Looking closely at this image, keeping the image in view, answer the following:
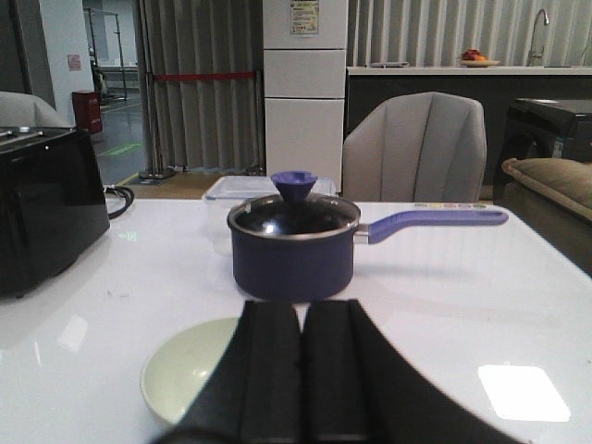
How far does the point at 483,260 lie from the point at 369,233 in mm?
200

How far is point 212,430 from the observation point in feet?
0.230

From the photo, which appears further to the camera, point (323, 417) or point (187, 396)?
point (187, 396)

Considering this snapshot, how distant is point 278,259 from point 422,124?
3.957ft

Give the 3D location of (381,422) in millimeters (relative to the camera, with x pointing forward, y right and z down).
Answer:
(72, 14, 33)

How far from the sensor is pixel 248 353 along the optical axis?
9.1cm

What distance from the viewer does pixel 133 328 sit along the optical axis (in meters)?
0.502

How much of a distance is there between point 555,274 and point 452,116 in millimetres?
972

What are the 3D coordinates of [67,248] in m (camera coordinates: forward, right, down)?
(0.626, -0.308, 0.051)

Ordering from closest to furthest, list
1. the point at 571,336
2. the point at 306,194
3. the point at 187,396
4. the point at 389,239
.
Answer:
the point at 187,396 → the point at 571,336 → the point at 306,194 → the point at 389,239

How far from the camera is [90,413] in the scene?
1.261ft

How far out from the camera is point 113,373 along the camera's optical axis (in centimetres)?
43.3

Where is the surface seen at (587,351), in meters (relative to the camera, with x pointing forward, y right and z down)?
(0.460, 0.295, 0.141)

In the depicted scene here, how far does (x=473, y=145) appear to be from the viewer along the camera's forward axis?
55.56 inches

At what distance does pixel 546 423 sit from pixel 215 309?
344 millimetres

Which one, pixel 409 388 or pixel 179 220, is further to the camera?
pixel 179 220

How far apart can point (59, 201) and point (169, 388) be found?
33.8 centimetres

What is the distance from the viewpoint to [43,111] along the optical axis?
5.385 ft

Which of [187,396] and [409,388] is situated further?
[187,396]

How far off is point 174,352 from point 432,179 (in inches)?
51.52

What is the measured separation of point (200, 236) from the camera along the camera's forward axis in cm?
75.1

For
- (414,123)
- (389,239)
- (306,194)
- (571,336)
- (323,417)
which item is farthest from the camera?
(414,123)

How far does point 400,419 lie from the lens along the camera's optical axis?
7.2 centimetres
